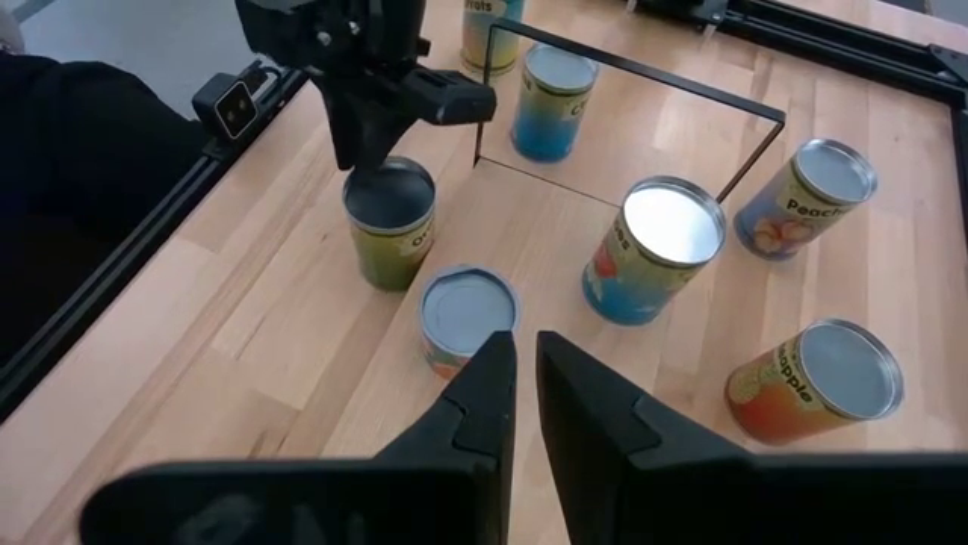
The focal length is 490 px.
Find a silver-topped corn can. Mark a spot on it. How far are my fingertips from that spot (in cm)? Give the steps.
Where the fingertips would meet: pixel (528, 356), depth ≈ 10.9 cm
Silver-topped corn can: pixel (469, 302), depth ≈ 32.3 cm
Ahead = object depth - fingertip depth = 32.3 - 10.9 = 21.4 cm
Right of the fingertips ≈ -1.8 cm
Down from the fingertips ≈ 0.1 cm
Total distance = √(ahead² + right² + down²) = √(21.4² + (-1.8)² + 0.1²) = 21.5 cm
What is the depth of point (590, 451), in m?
0.073
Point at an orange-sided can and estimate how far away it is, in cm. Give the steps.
Pixel: (822, 385)
Opposite edges: (799, 334), (825, 430)
Apparent size = √((825 - 799)² + (430 - 334)²) = 99 px
True size ≈ 6.7 cm
Depth = focal length · true size / apparent size = 490 · 6.7 / 99 = 33.2 cm
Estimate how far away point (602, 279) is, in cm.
35.5
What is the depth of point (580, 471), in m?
0.078
